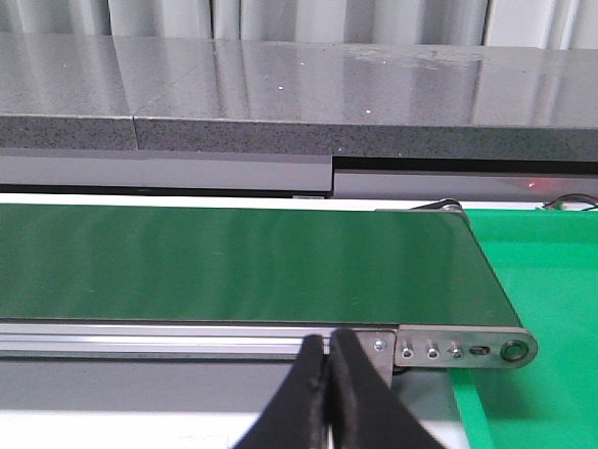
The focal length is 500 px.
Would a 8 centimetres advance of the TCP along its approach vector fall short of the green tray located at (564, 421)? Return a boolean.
true
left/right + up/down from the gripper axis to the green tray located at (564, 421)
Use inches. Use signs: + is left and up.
(-5.8, -5.9)
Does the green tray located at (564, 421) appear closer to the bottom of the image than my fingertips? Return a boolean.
true
